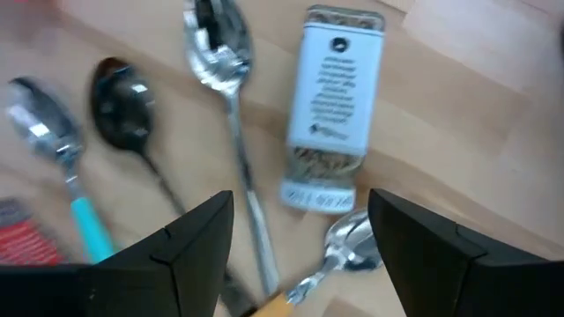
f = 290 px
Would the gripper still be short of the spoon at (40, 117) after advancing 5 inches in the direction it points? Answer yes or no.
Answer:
no
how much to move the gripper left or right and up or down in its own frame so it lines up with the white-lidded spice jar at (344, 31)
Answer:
0.8 inches right, 2.5 inches up
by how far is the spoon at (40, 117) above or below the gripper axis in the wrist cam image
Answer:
0.6 inches up
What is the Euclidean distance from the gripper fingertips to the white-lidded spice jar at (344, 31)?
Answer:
3.6 inches
